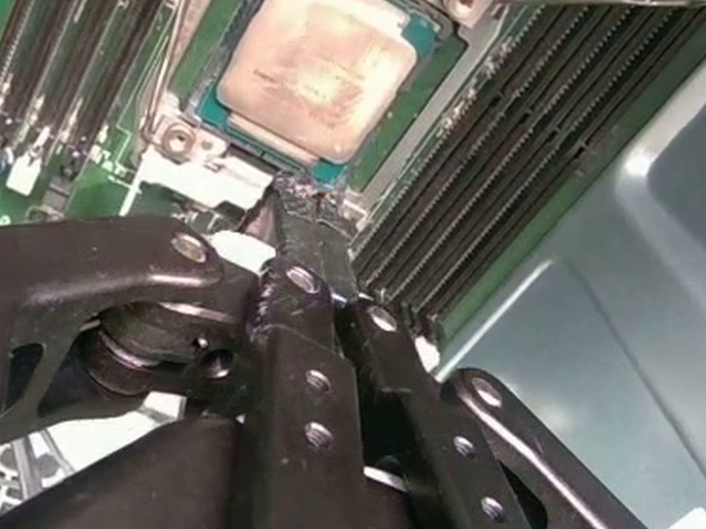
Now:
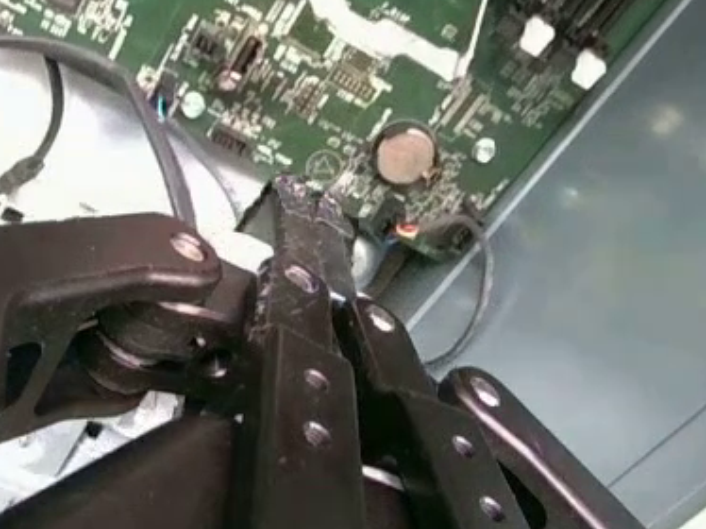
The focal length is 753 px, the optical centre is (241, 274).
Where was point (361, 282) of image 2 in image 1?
hidden
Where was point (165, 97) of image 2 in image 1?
hidden
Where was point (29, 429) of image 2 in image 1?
on the gripper
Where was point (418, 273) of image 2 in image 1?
hidden
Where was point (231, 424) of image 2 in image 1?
on the gripper
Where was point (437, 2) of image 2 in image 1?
hidden
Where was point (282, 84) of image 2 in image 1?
hidden
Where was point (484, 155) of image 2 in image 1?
hidden
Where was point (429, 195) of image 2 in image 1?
hidden
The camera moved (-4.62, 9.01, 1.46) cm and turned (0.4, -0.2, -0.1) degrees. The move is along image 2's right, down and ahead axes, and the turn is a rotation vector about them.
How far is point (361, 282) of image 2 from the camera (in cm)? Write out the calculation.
Same point in image 1: hidden, so can't triangulate
Estimated depth ≈ 30.6 cm
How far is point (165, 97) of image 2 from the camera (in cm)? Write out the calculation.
Same point in image 1: hidden, so can't triangulate
Estimated depth ≈ 24.7 cm
